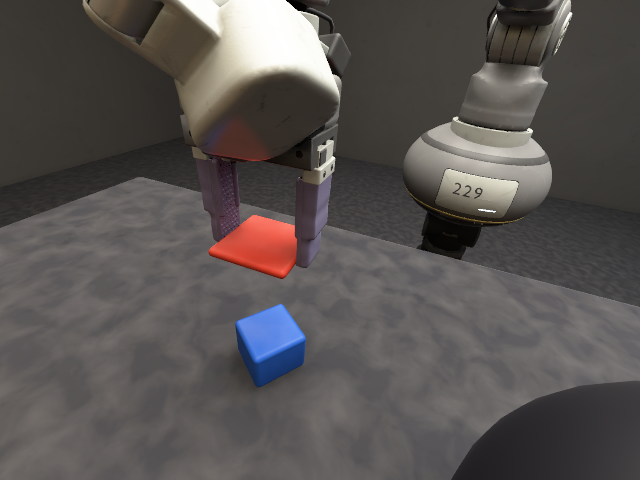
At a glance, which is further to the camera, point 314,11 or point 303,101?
point 314,11

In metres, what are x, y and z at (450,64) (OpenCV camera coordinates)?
(1.248, -1.679, 2.760)

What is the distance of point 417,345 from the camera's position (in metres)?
0.37

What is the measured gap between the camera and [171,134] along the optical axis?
362.6 centimetres

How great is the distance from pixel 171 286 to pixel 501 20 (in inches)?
28.08

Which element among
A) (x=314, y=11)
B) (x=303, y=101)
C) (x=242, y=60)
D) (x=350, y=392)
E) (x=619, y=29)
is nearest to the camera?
(x=242, y=60)

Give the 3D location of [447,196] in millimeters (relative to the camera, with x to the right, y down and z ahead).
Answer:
(280, -95, 633)

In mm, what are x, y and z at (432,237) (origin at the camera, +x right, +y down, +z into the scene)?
(324, -7, 831)

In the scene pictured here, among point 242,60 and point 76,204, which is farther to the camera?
point 76,204

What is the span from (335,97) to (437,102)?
131.47 inches

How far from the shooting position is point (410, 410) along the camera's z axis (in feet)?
0.99

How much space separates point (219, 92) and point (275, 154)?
5.9 centimetres

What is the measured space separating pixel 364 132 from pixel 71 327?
133.69 inches

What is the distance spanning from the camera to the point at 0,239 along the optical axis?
485 mm

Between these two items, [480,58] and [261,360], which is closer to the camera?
[261,360]

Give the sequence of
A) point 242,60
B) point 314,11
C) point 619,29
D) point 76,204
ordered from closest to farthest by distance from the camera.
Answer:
point 242,60 → point 314,11 → point 76,204 → point 619,29

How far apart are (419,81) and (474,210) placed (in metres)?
2.84

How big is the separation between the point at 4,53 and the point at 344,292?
319.6 cm

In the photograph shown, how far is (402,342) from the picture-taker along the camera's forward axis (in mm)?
372

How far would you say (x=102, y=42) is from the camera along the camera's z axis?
2.66 metres

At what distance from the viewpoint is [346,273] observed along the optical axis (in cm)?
48.0

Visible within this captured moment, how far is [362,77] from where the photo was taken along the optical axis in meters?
3.08

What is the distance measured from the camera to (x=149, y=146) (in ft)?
11.02
